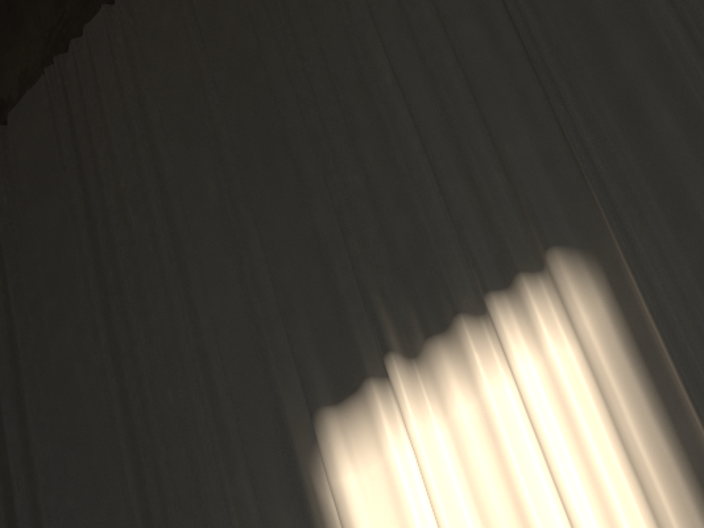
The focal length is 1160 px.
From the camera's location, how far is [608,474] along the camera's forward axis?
517 centimetres

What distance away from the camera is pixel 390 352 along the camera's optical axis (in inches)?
243

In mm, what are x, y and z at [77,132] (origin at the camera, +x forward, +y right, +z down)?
(8974, -2088, -986)

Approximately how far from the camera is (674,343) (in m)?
5.12

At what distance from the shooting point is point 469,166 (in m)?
6.26

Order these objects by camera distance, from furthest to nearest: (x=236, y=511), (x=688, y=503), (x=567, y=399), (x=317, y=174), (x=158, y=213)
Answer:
(x=158, y=213) → (x=317, y=174) → (x=236, y=511) → (x=567, y=399) → (x=688, y=503)

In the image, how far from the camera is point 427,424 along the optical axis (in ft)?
19.5

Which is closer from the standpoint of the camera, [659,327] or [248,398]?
[659,327]

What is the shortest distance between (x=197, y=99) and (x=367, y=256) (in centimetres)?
219

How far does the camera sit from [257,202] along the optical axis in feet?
23.9

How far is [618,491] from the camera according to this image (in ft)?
16.8

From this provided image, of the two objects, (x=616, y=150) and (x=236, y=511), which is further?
(x=236, y=511)

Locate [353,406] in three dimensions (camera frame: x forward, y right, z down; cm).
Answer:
(632, 1, 77)

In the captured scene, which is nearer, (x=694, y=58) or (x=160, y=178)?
(x=694, y=58)

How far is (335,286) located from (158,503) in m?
1.82

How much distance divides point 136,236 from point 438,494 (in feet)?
11.2

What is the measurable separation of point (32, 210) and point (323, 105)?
3.04 meters

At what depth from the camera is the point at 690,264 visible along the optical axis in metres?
5.30

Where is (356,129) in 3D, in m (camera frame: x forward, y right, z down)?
(6.93, 0.02, -0.76)

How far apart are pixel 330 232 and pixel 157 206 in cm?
175

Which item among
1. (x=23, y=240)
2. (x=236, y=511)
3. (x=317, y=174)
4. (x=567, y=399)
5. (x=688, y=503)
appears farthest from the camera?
(x=23, y=240)

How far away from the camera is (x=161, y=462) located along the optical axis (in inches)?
286

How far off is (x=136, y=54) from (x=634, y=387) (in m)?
4.95
